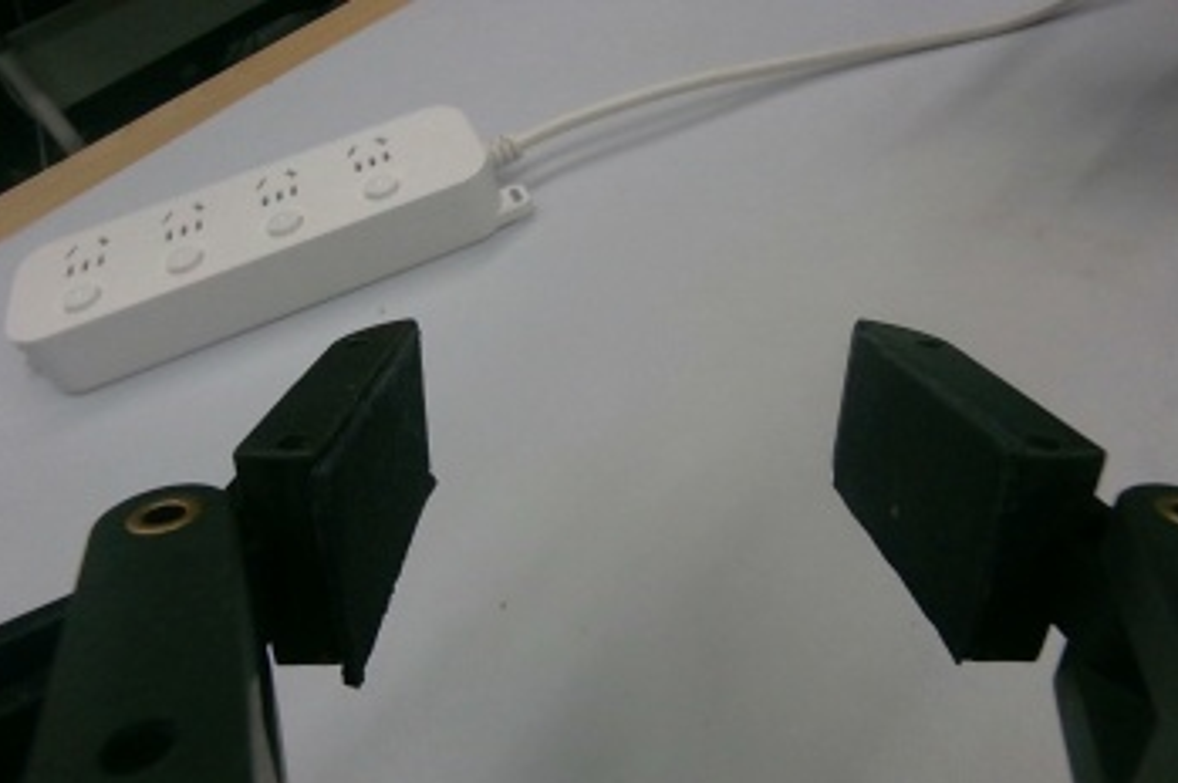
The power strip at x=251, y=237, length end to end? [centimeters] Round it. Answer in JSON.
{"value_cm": 20}
